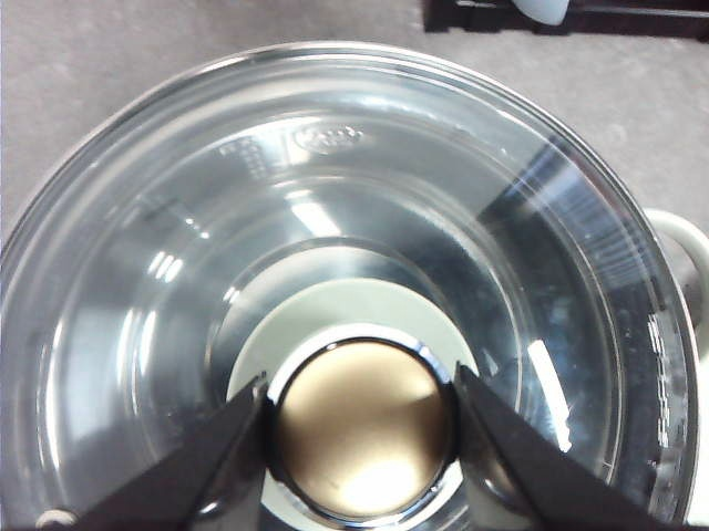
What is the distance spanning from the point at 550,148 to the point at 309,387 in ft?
0.411

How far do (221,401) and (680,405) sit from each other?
0.190m

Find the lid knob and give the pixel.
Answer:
[360, 426]

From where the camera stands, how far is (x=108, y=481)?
186 millimetres

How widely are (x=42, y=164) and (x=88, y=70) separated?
0.064 m

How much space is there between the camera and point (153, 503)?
7.5 cm

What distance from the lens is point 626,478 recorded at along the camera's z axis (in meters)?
0.185

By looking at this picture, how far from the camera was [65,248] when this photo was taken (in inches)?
6.87

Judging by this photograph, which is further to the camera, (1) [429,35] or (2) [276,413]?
(1) [429,35]

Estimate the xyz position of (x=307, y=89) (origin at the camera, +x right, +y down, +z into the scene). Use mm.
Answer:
(-22, -63, 180)

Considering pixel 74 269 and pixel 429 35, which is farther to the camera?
pixel 429 35

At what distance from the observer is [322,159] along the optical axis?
0.689ft

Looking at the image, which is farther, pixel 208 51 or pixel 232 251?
pixel 208 51

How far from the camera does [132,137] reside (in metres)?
0.164

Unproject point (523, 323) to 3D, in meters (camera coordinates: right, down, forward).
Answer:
(0.071, 0.027, 0.230)

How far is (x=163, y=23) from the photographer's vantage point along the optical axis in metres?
0.317

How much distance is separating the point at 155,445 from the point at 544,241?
7.03 inches

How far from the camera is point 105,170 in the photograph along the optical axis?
0.539 ft
